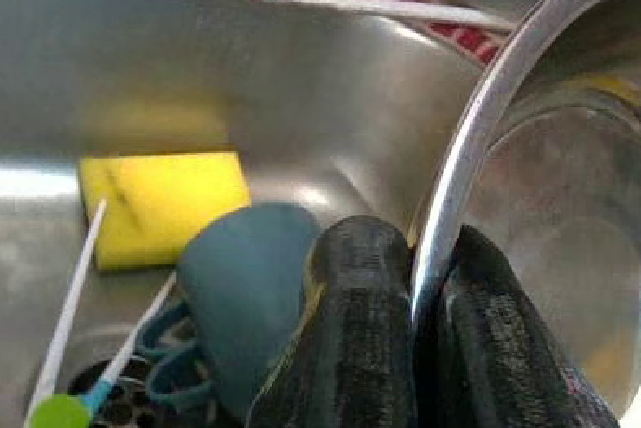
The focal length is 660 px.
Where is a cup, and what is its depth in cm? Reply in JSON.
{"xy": [239, 269], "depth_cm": 31.7}
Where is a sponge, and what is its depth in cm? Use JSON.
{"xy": [163, 196], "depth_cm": 37.3}
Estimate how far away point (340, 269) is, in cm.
8.3
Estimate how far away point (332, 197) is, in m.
0.44
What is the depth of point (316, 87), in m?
0.40
